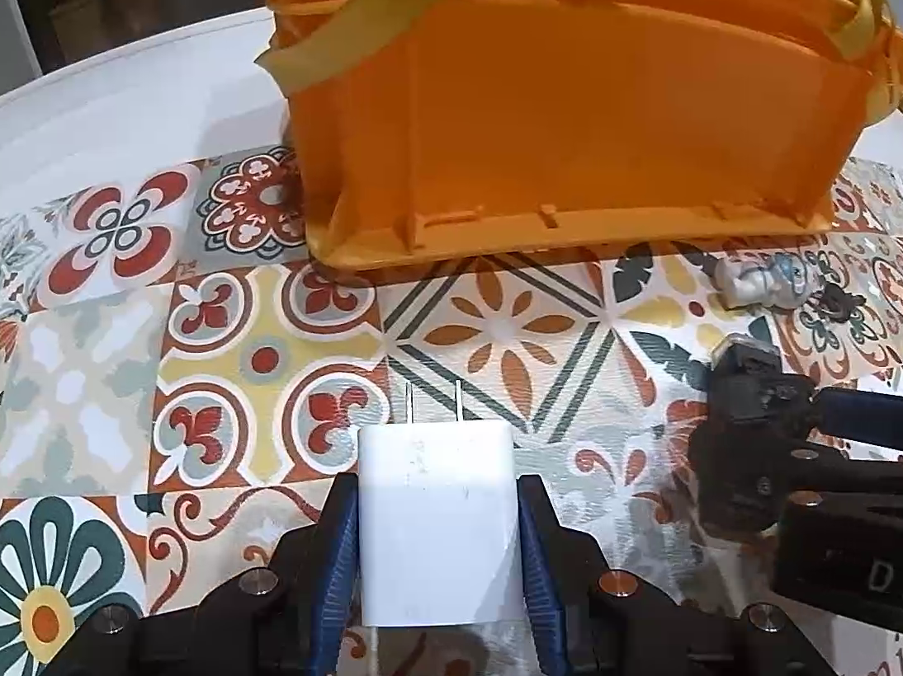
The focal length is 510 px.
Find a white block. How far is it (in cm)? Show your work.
Position in the image: (441, 546)
Edges: (359, 527), (517, 520)
Size in the image = sqrt((517 - 359)^2 + (527 - 520)^2) = 158 px
Physical size: about 3.4 cm
Depth = focal length * physical size / size in the image = 510 * 3.4 / 158 = 11.0 cm
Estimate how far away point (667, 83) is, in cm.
14.9
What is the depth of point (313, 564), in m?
0.09
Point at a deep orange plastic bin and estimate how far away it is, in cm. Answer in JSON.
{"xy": [486, 100], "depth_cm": 15.0}
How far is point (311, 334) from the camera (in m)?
0.19
